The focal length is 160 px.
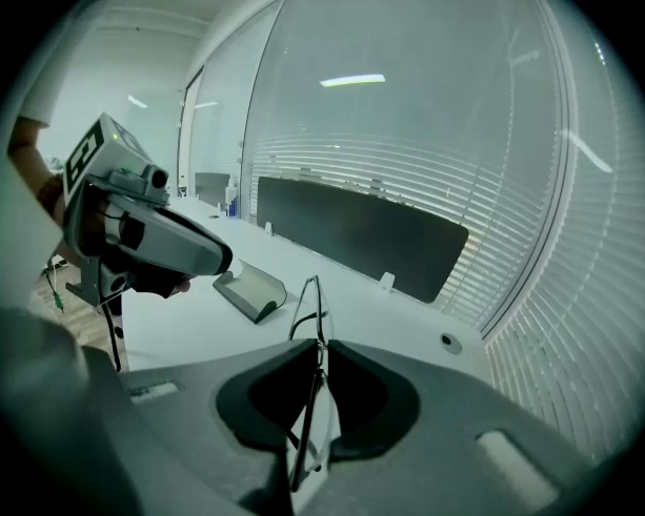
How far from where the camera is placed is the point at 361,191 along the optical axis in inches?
17.73

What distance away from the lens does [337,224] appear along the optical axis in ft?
1.71

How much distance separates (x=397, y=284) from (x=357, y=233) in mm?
202

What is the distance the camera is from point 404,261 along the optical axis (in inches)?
16.94

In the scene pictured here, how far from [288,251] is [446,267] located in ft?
1.72

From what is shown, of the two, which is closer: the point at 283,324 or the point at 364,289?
the point at 283,324

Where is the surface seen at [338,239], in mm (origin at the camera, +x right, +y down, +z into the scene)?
(54, -65, 535)

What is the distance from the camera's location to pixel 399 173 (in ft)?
1.26

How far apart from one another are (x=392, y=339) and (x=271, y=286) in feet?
1.00

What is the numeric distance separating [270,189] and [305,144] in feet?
0.80

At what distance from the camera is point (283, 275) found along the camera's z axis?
1.511ft

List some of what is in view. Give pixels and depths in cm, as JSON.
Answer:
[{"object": "dark screen panel", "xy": [360, 244], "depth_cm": 49.6}, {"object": "pale open case", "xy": [248, 293], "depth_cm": 35.2}]

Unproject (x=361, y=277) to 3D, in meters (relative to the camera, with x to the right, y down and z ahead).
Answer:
(0.129, 0.066, 0.515)

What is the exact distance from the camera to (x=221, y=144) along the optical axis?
2.664 feet

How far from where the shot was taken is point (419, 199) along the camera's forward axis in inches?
14.68

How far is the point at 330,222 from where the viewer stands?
53.2cm

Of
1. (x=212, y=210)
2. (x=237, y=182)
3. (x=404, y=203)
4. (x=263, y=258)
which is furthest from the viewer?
(x=212, y=210)

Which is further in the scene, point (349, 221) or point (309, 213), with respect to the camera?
point (309, 213)
